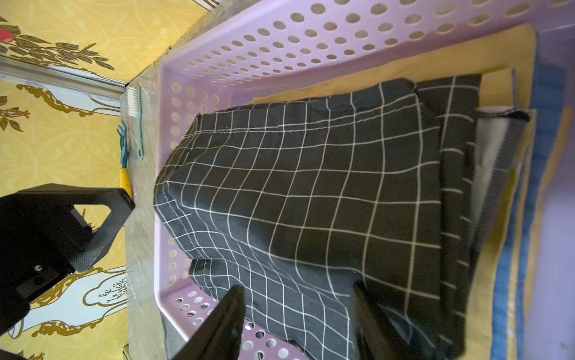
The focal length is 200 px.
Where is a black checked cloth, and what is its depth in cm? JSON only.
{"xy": [312, 195], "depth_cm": 11.9}
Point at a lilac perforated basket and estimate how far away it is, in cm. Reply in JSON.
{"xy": [290, 44], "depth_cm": 14.9}
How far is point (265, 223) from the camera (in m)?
0.124
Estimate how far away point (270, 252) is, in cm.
11.7
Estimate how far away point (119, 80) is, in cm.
56.1
